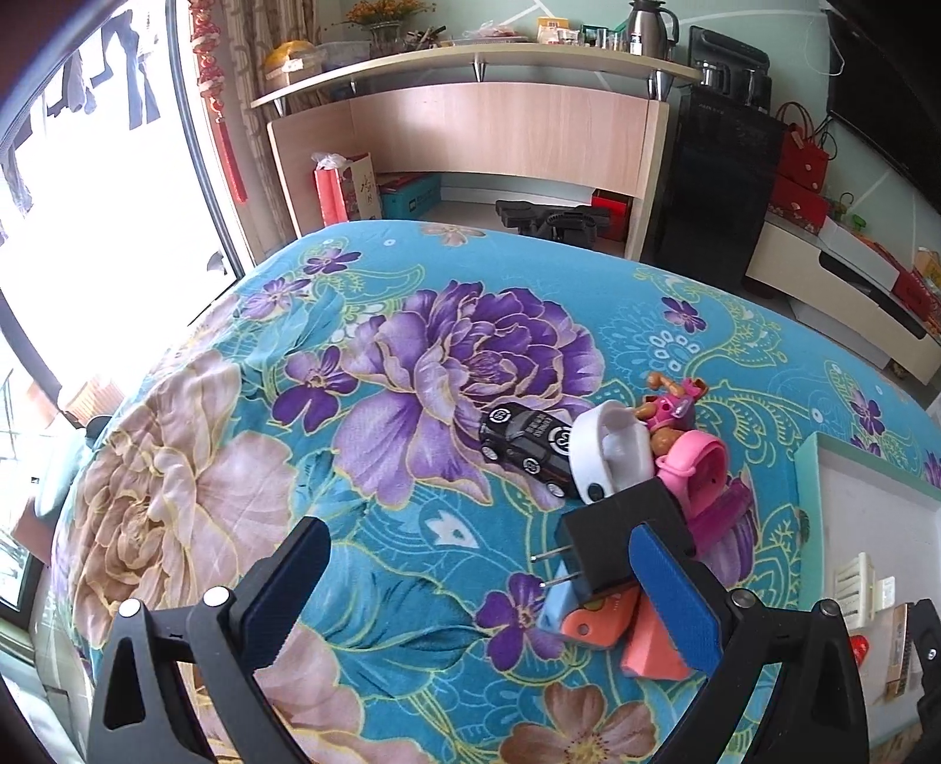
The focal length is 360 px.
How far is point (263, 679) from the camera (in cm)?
12.6
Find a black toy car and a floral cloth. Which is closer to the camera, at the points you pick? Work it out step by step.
Black toy car: at (517, 436), depth ≈ 19.0 cm
Floral cloth: at (331, 391), depth ≈ 23.8 cm
Comparison: 19.0 < 23.8
Answer: black toy car
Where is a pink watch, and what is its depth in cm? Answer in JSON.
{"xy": [684, 468], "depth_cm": 14.8}
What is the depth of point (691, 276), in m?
1.030
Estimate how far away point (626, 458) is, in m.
0.184
